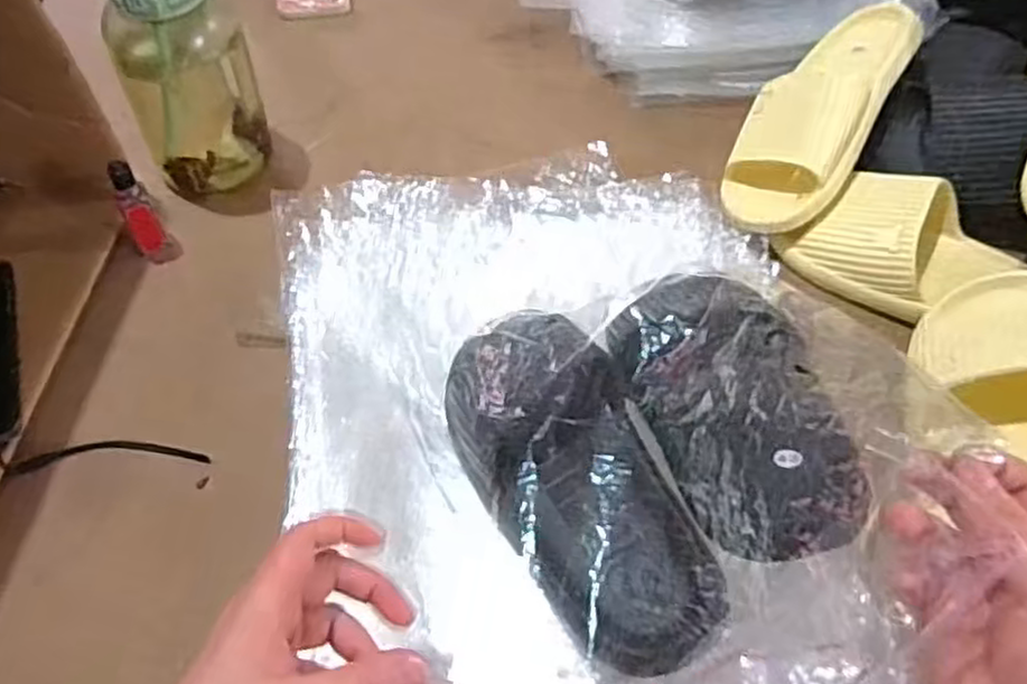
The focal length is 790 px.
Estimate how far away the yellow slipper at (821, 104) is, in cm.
67.3
